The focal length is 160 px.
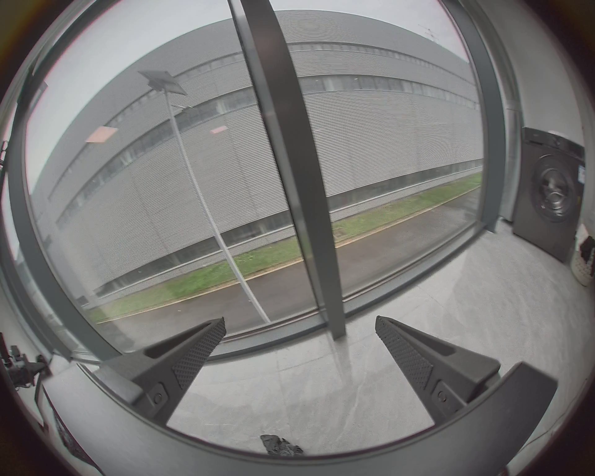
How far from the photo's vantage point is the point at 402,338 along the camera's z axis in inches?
2.43

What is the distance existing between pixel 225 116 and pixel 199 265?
0.499 metres

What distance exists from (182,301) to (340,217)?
29.35 inches

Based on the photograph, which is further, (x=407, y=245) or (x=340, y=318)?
(x=407, y=245)

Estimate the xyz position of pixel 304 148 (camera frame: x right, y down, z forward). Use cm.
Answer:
(1.7, -18.6, 30.6)

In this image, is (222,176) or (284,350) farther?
(284,350)

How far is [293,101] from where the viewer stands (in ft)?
0.856

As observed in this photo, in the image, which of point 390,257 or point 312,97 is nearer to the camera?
point 312,97

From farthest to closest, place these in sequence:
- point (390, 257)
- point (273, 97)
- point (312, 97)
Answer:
point (390, 257) → point (312, 97) → point (273, 97)

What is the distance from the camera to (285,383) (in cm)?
50.5

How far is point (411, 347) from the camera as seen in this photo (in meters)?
0.054

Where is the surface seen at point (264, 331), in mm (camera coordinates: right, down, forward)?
(-152, 443, 700)

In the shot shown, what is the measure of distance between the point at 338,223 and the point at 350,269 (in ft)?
0.779

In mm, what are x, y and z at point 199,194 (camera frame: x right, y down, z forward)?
(-299, -136, 445)

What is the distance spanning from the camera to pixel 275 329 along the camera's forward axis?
699mm

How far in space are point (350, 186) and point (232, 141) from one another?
0.420m

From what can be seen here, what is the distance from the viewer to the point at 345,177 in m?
0.536

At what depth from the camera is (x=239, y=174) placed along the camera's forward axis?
1.476ft

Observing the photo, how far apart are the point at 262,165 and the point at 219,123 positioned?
7.11 inches

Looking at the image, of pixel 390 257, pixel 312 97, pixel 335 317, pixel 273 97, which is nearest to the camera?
pixel 273 97

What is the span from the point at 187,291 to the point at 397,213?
97.0cm

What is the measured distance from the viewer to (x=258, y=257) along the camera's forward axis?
57.4cm

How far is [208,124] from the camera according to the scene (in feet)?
1.208
